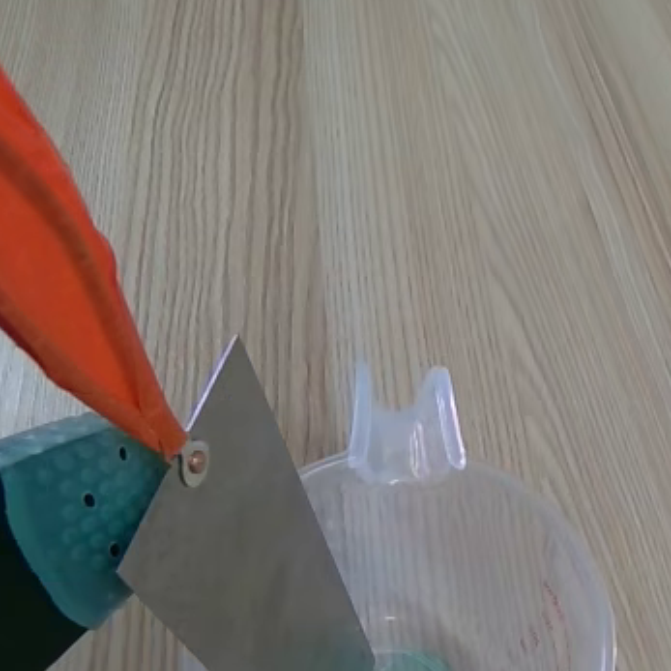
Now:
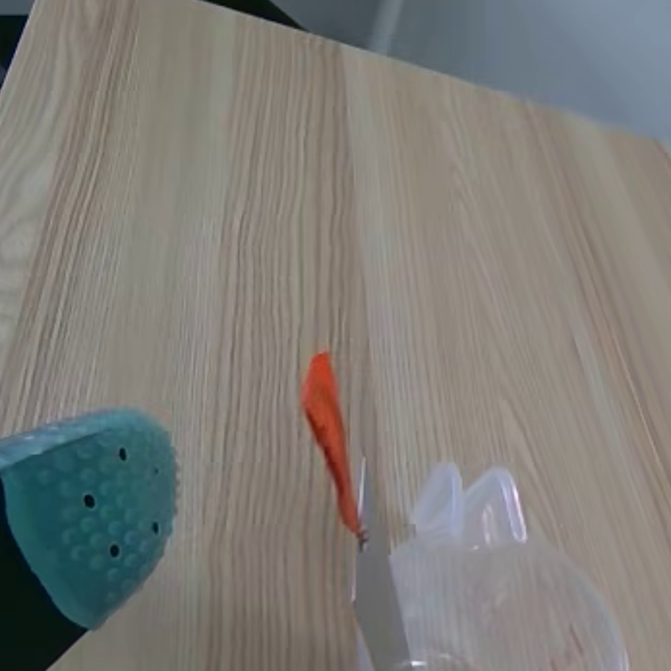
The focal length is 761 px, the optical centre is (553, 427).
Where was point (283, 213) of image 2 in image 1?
[212, 86]
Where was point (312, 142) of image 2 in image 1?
[252, 0]
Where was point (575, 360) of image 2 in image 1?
[589, 227]
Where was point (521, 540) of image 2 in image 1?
[459, 467]
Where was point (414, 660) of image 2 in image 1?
[370, 626]
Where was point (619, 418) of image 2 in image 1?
[649, 294]
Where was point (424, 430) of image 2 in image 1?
[388, 330]
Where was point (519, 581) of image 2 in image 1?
[472, 519]
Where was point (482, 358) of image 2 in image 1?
[466, 236]
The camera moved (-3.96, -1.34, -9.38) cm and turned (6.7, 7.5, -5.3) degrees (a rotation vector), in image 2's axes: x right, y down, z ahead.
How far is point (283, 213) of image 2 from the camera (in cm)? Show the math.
Match in image 1: (212, 86)
Lens distortion: small
Without the rotation = (212, 86) rotated by (-6.7, -7.5, 5.3) degrees = (135, 135)
Disparity in x = 135 - 283 = -148 px
Pixels from centre = 135 - 553 = -418 px
Depth = (focal length · move right - pixels from centre · move ahead) / disparity = (761 · (-3.96) - (-418) · (-9.38)) / (-148) = (-3013.56 - 3920.84) / (-148) = -6934.4 / (-148) = 46.9 cm
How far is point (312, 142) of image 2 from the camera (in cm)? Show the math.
Match in image 1: (252, 0)
Lens distortion: too large to triangulate
Estimated depth ≈ 52.5 cm
